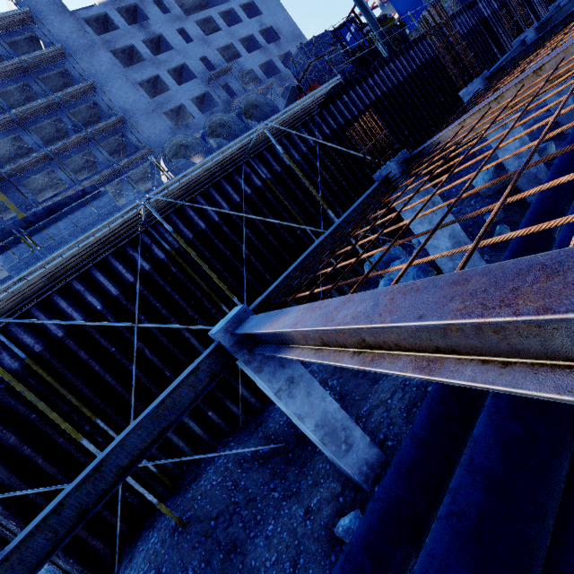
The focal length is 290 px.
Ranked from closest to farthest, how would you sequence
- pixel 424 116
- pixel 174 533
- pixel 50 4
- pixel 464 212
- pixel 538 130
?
pixel 174 533 < pixel 464 212 < pixel 538 130 < pixel 424 116 < pixel 50 4

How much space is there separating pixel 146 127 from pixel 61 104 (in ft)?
25.0

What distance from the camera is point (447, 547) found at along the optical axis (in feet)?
7.23

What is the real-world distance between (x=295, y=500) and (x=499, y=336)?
604cm

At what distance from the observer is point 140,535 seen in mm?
6688

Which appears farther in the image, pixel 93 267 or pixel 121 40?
pixel 121 40

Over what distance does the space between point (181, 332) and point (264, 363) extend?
179 inches

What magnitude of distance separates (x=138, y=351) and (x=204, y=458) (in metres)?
3.27

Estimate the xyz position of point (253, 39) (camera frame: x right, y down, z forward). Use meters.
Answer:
(-4.80, -35.30, 41.00)

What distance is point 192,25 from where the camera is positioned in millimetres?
36281

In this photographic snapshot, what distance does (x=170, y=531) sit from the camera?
5.97 metres

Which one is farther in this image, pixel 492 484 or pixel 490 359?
pixel 492 484

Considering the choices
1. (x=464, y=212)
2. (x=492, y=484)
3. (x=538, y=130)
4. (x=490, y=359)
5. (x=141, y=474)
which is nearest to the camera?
(x=490, y=359)

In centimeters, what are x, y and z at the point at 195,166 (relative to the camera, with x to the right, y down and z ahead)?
(-228, -300, 713)

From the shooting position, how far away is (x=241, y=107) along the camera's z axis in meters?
10.5

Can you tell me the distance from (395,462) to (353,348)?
9.10ft

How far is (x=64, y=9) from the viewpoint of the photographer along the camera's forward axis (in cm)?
3028

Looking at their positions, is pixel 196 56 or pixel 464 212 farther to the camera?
pixel 196 56

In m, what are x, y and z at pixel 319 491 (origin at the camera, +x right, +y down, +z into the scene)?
(0.61, 3.83, 5.36)

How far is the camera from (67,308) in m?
6.95

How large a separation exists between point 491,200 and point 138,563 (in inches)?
549

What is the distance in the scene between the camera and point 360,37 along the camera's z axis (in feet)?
59.7

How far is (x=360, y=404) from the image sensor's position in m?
6.27
